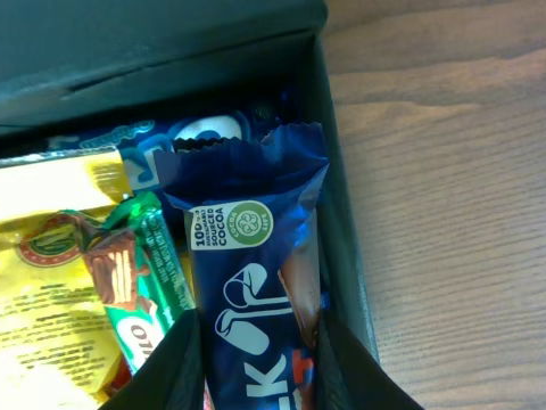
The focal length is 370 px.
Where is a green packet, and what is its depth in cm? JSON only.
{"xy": [126, 246], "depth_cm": 11.7}
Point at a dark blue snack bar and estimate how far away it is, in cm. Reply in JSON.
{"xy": [242, 186], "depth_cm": 8.2}
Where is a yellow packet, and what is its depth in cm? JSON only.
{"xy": [5, 345], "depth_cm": 12.2}
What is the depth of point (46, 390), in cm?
12.1
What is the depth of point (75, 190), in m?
0.144
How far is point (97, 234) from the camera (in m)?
0.124
